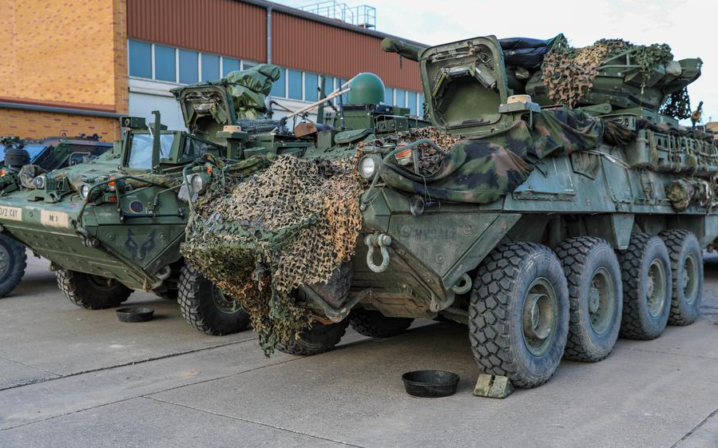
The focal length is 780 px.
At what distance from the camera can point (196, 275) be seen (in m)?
7.75

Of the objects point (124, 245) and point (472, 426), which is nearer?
point (472, 426)

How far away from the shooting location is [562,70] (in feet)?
26.4

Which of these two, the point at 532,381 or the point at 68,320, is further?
the point at 68,320

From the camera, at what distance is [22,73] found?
2271 centimetres

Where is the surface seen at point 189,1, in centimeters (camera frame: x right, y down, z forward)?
(-455, -598, 2094)

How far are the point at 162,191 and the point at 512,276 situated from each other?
404 centimetres

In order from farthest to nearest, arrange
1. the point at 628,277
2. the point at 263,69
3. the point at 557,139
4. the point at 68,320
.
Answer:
the point at 263,69 > the point at 68,320 > the point at 628,277 > the point at 557,139

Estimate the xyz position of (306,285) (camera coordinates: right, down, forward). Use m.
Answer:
(-0.35, 0.41, 5.18)

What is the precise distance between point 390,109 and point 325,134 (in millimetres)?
1971

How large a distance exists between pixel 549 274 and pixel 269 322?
2.07m

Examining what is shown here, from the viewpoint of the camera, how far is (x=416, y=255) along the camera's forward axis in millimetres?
4976

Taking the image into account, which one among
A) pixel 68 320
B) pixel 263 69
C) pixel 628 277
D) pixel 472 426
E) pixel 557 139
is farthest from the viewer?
pixel 263 69

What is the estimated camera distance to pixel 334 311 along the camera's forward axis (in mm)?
5371

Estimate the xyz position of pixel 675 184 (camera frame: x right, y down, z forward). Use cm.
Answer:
(330, -41, 812)

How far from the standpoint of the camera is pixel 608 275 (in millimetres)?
6697

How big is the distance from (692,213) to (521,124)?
4.04 meters

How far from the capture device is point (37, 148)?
1168cm

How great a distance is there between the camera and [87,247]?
7.71m

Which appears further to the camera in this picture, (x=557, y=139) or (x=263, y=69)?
(x=263, y=69)

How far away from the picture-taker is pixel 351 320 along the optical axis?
7535 millimetres

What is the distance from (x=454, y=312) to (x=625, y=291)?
2294 mm

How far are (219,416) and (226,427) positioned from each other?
266 millimetres
